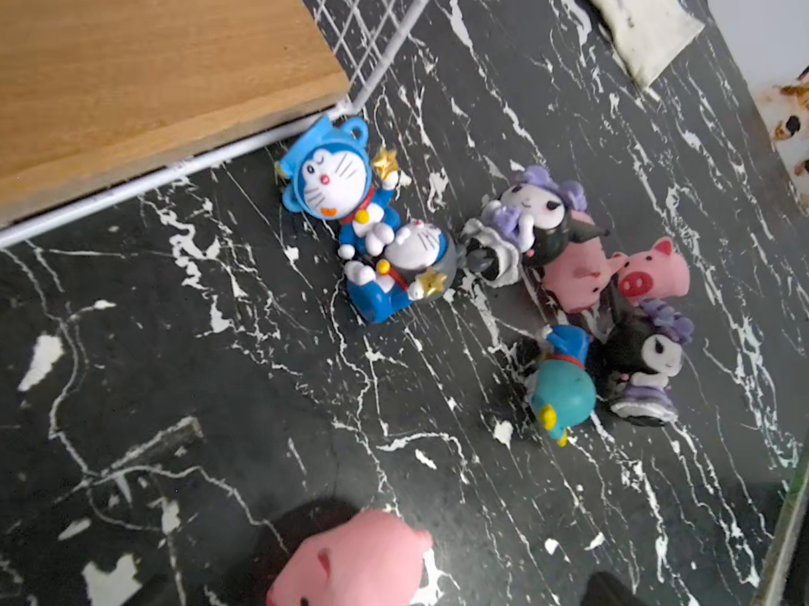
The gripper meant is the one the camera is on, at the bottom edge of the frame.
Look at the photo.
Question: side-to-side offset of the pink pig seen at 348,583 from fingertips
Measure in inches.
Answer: 0.4 inches to the left

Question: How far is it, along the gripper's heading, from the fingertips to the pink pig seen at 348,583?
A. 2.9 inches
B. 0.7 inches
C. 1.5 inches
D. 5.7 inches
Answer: B

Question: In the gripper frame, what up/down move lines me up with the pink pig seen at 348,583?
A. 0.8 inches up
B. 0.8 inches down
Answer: B

